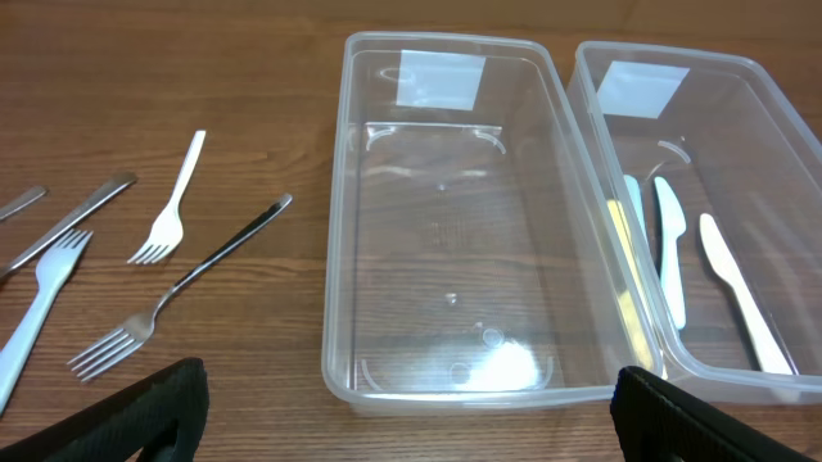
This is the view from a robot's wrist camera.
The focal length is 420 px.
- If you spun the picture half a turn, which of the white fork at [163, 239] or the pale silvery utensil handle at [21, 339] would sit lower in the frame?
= the white fork
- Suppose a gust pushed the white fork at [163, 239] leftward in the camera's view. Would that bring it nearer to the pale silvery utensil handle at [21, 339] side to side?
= yes
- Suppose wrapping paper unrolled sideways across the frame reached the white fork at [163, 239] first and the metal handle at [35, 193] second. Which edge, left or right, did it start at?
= right
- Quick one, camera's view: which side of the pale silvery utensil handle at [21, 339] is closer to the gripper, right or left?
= right
